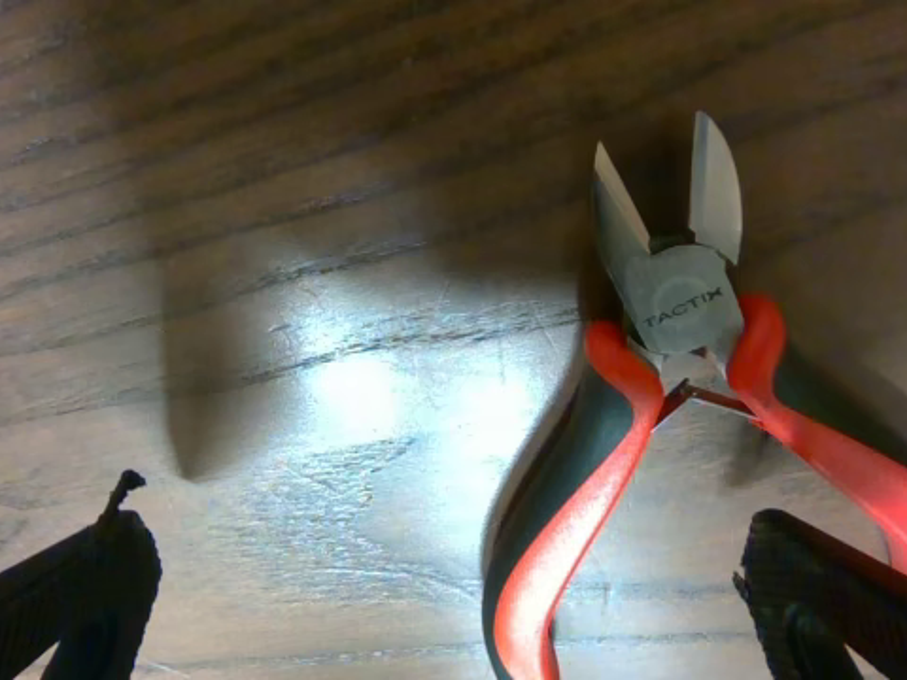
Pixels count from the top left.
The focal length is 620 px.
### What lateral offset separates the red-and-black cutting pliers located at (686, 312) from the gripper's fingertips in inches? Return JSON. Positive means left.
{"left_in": -1.2}

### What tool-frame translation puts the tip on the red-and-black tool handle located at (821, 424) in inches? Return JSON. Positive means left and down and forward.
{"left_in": -2.0, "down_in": -1.0, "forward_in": 0.0}

